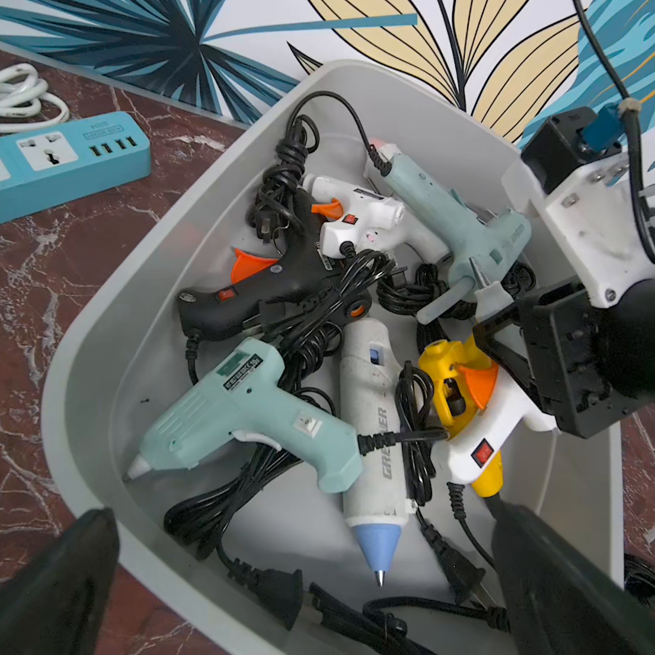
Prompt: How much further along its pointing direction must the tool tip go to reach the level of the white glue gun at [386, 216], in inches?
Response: Roughly 11 in.

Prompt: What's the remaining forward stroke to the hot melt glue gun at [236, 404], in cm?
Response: Roughly 13 cm.

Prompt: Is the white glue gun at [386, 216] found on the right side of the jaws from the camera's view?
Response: Yes.

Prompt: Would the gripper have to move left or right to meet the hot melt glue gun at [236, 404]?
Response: Left.

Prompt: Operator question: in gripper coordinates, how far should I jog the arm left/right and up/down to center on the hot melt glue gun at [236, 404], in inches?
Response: Left: 2 in and down: 3 in.

